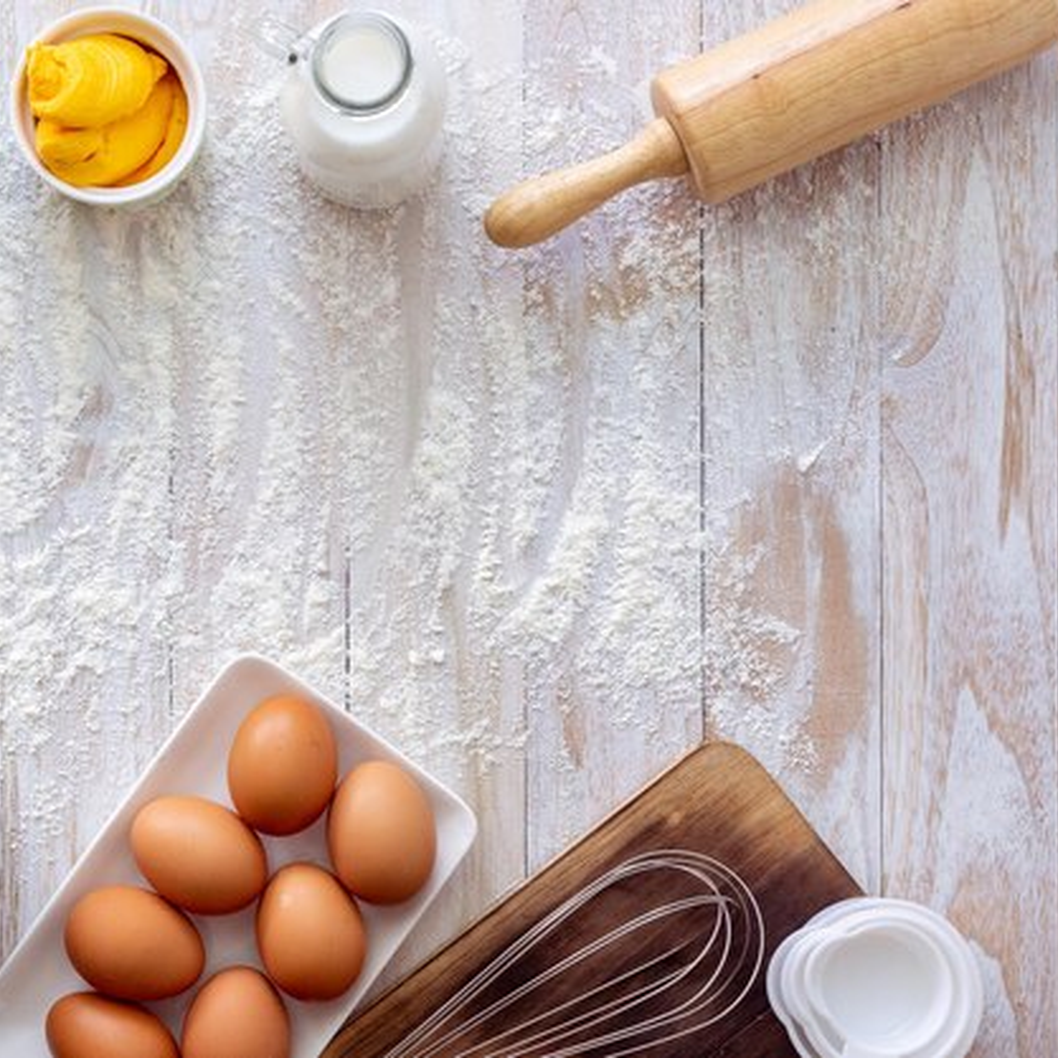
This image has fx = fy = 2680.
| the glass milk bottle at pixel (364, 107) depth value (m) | 1.115 |
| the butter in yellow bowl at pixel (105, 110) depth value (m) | 1.133 |
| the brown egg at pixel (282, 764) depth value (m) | 1.124 |
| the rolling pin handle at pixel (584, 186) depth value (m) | 1.143 |
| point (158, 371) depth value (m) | 1.193 |
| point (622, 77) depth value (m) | 1.196 |
